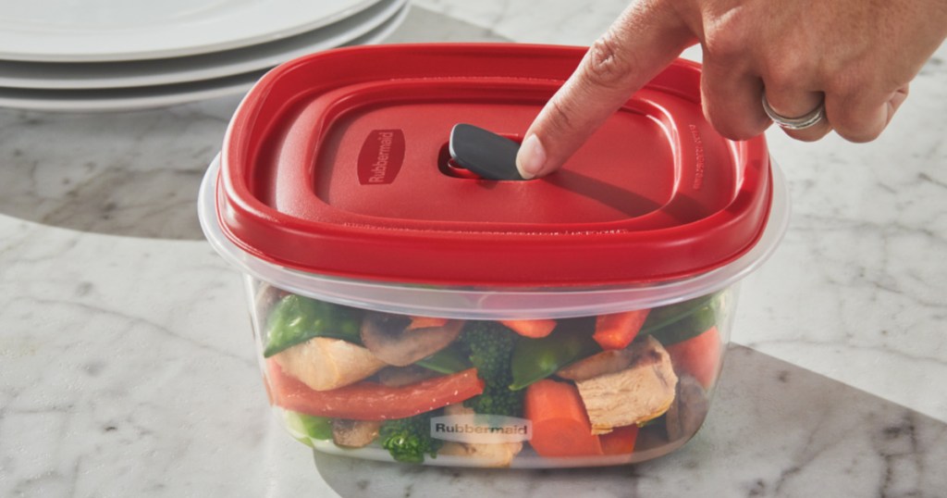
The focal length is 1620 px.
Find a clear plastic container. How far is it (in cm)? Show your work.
Pixel: (492, 320)
Edge pixels: (208, 240), (734, 306)
Apparent size = sqrt((734 - 208)**2 + (306 - 240)**2) = 530 px
Physical size ~ 15.5 cm
Depth = focal length * physical size / apparent size = 1620 * 15.5 / 530 = 47.4 cm
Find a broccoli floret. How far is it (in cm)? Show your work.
Pixel: (492, 368)
Edge pixels: (484, 321), (502, 415)
Apparent size = sqrt((502 - 484)**2 + (415 - 321)**2) = 96 px
Physical size ~ 2.8 cm
Depth = focal length * physical size / apparent size = 1620 * 2.8 / 96 = 47.2 cm
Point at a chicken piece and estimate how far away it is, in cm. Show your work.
Pixel: (327, 362)
Edge pixels: (273, 357), (387, 366)
Apparent size = sqrt((387 - 273)**2 + (366 - 357)**2) = 114 px
Physical size ~ 3.3 cm
Depth = focal length * physical size / apparent size = 1620 * 3.3 / 114 = 46.9 cm
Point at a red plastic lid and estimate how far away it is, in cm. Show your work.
Pixel: (451, 227)
Edge pixels: (225, 155), (770, 192)
Apparent size = sqrt((770 - 225)**2 + (192 - 155)**2) = 546 px
Physical size ~ 16.4 cm
Depth = focal length * physical size / apparent size = 1620 * 16.4 / 546 = 48.7 cm
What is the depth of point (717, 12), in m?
0.436
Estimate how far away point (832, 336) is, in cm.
56.1
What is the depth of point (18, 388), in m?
0.536
